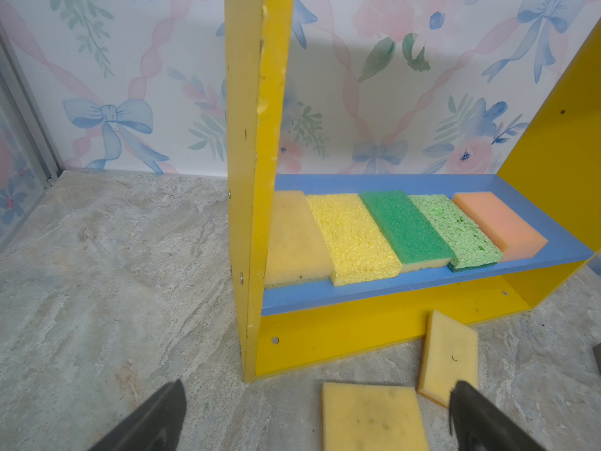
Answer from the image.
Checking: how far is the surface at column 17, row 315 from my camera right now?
The camera is 35.0 cm from the surface at column 17, row 315.

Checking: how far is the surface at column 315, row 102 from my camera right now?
The camera is 59.1 cm from the surface at column 315, row 102.

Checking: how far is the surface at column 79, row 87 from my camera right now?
The camera is 51.6 cm from the surface at column 79, row 87.

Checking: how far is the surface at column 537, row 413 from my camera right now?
The camera is 34.2 cm from the surface at column 537, row 413.

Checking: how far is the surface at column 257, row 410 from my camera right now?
The camera is 30.7 cm from the surface at column 257, row 410.

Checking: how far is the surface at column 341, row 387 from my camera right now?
The camera is 31.7 cm from the surface at column 341, row 387.

